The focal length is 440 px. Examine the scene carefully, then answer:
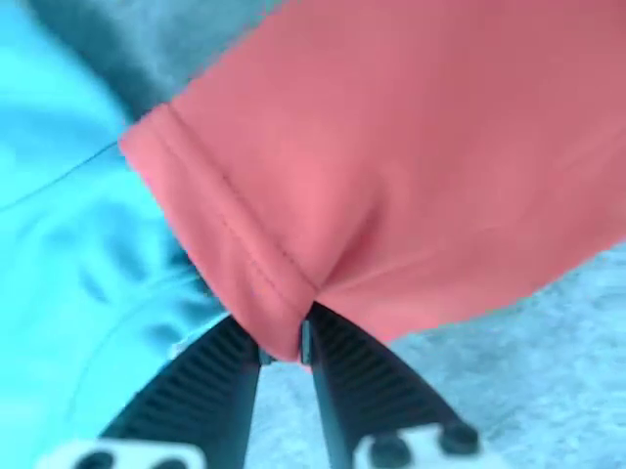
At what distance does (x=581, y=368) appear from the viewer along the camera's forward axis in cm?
22.3

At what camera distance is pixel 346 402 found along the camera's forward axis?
8.9 centimetres

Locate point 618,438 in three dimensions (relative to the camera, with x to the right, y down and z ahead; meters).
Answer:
(0.173, 0.114, 0.247)

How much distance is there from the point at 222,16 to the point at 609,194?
6.20 inches

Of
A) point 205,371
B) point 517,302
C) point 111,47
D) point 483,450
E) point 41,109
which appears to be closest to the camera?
point 483,450

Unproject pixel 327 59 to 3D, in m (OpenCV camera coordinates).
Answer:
(0.005, -0.057, 0.142)

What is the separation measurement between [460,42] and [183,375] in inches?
5.12

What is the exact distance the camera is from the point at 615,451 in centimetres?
25.2

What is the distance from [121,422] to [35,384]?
122mm

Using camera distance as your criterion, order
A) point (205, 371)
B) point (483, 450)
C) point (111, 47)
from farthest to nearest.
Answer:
point (111, 47), point (205, 371), point (483, 450)

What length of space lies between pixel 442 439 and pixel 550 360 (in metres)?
0.174

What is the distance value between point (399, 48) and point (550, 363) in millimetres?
172

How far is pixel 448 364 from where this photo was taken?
0.219 meters

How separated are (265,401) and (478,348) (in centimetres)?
10.9

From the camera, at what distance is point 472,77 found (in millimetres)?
150

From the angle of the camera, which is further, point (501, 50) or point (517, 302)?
point (517, 302)

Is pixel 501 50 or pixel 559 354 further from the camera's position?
pixel 559 354

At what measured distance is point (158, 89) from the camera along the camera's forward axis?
6.23 inches

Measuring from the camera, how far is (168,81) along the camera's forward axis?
0.516 feet

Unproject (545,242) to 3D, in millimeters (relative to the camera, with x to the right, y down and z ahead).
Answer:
(93, 3, 176)

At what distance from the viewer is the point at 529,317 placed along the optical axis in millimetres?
207

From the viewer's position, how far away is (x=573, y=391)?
0.230 m

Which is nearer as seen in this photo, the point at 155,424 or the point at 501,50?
the point at 155,424
